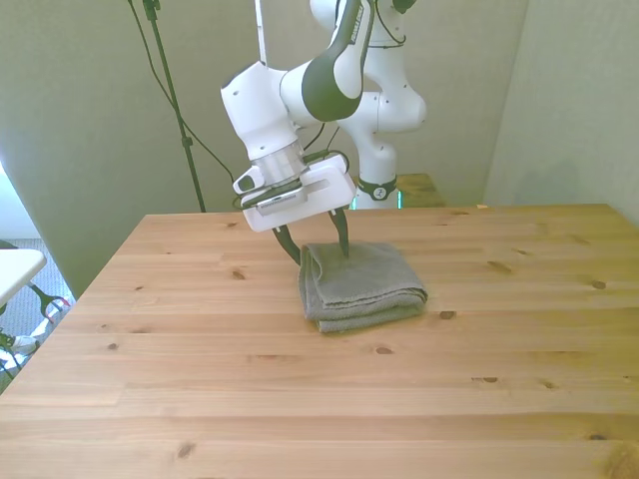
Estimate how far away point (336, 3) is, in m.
0.65
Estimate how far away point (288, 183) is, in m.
0.65
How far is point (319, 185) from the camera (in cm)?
64.6
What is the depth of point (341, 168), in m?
0.64
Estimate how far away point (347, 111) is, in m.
0.60
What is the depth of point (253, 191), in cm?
66.6
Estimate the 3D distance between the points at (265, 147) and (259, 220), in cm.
14.2
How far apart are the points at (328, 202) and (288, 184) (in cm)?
7.3
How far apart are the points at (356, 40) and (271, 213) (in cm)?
30.9
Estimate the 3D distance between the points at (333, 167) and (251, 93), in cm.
16.5
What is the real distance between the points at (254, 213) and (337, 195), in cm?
15.6
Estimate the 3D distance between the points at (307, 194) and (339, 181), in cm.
6.1
